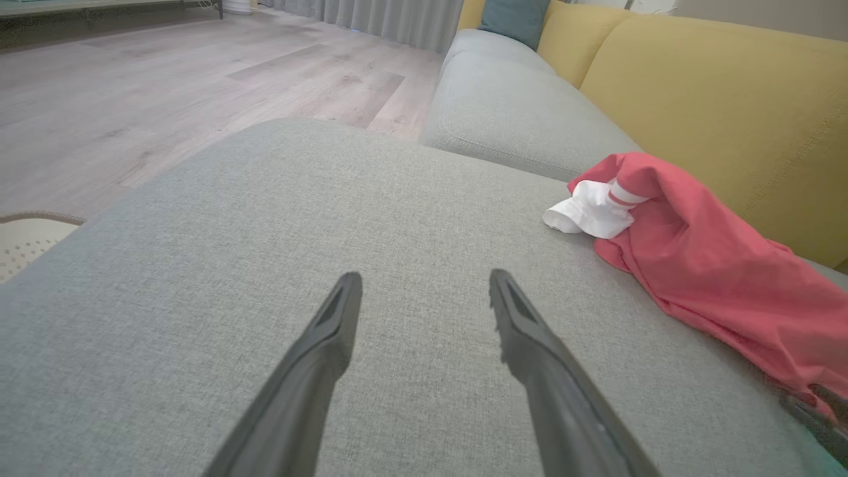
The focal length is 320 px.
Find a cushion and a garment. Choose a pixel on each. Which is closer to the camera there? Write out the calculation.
Cushion: pixel (511, 118), depth ≈ 67.9 cm
Garment: pixel (729, 280), depth ≈ 23.7 cm
Depths: 23.7 < 67.9
Closer to the camera: garment
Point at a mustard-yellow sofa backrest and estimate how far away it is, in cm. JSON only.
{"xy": [723, 93], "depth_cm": 67.5}
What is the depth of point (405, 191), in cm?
32.8
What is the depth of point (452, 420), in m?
0.18
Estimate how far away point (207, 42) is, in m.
1.82
